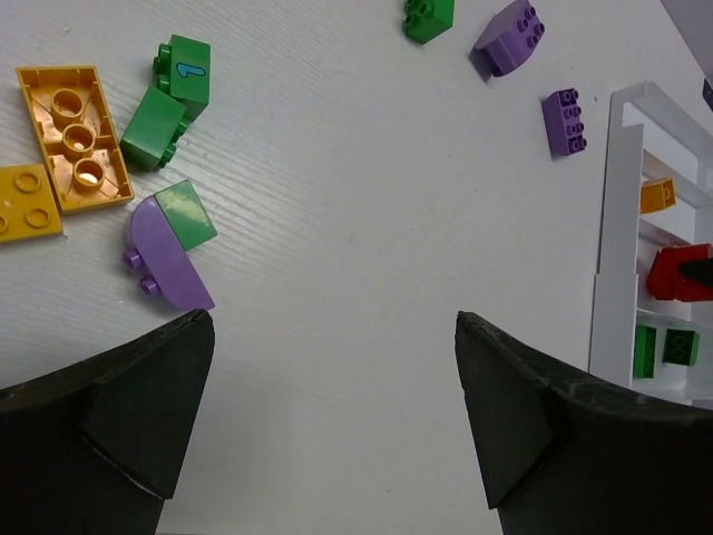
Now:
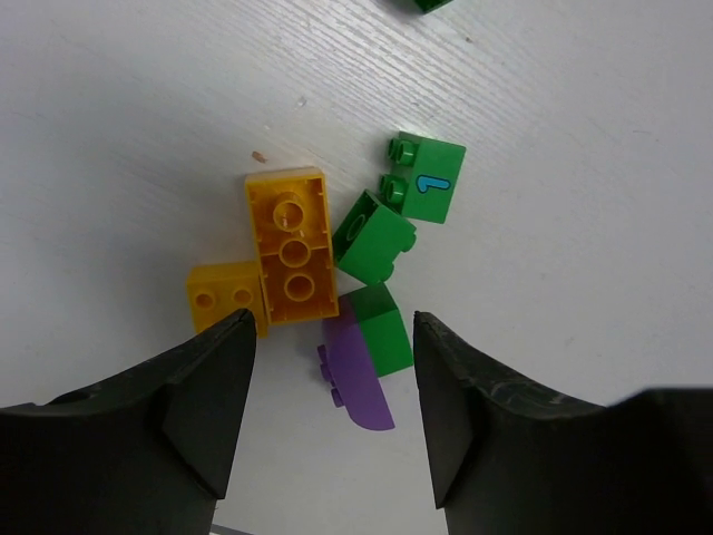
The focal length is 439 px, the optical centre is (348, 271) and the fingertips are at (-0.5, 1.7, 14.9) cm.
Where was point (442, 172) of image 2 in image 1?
[196, 61]
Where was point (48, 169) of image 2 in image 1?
out of view
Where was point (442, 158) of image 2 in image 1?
[193, 51]
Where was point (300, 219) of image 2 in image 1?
[79, 106]
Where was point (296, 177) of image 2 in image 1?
[68, 67]
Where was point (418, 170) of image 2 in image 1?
[176, 59]
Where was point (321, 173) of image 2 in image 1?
[92, 66]
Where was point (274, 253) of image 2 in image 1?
[58, 137]
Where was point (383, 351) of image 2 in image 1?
[186, 226]
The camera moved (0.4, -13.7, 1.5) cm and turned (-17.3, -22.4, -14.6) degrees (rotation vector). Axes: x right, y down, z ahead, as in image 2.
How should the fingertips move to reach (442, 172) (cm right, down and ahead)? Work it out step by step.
Match in image 1: (196, 61)
Lens distortion: small
Without the rotation = (196, 61) rotated by (17.3, 22.4, 14.6) degrees = (446, -140)
Shift in y = -140 - 172 = -312 px
Pixels from centre = -140 - 271 = -411 px
Depth = (focal length × move down - pixels from centre × move ahead) / shift = (439 × (-13.7) - (-411) × 1.5) / (-312) = (-6014.3 - (-616.5)) / (-312) = -5397.8 / (-312) = 17.3 cm
Right of the camera = (x - centre x) × depth / focal length = (442 - 348) × 17.3 / 439 = 3.7 cm
Down from the camera = (y - centre y) × depth / focal length = (172 - 271) × 17.3 / 439 = -3.9 cm
Offset = (right, down, depth) - fingertips = (3.7, -3.9, 17.3) - (-0.5, 1.7, 14.9) = (4.2, -5.6, 2.4) cm
Between the fingers? no
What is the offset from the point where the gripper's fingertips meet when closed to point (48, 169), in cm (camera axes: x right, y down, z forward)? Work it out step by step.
Match in image 1: out of view, so can't triangulate
Estimated depth ≈ 17.8 cm
Right of the camera ≈ -12.3 cm
Down from the camera ≈ -4.2 cm
Offset = (right, down, depth) - fingertips = (-12.3, -4.2, 17.8) - (-0.5, 1.7, 14.9) = (-11.8, -5.9, 2.9) cm
Between the fingers? no
